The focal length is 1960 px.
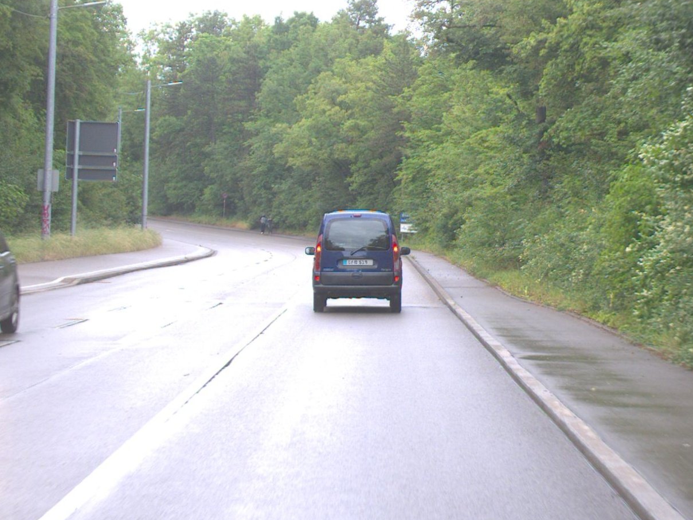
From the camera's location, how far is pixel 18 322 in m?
28.2

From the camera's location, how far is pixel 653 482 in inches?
430

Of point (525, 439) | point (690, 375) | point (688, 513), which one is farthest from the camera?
point (690, 375)

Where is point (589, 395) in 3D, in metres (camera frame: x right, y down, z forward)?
(2.04, 1.13, 16.42)

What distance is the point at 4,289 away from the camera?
25.1 metres

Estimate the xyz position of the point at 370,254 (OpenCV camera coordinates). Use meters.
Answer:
(0.43, -0.09, 34.45)

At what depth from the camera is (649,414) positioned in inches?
579

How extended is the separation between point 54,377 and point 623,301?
14013 mm

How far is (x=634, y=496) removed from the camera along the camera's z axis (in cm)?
1086

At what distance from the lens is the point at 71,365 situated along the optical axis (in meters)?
20.3

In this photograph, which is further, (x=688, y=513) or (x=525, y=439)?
(x=525, y=439)

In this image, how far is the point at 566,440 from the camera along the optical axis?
14.0m

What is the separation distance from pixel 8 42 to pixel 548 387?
52.7 m

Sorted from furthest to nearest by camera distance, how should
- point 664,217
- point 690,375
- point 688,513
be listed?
1. point 664,217
2. point 690,375
3. point 688,513

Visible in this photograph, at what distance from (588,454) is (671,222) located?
42.0 feet

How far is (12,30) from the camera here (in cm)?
6782

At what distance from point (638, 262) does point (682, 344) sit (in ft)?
15.0

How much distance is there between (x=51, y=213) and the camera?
70.8 meters

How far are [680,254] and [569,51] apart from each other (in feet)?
67.2

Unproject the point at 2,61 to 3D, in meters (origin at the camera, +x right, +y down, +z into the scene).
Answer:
(-12.46, -7.12, 71.45)

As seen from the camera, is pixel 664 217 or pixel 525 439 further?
pixel 664 217

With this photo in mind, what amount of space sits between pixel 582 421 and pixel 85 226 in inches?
2503
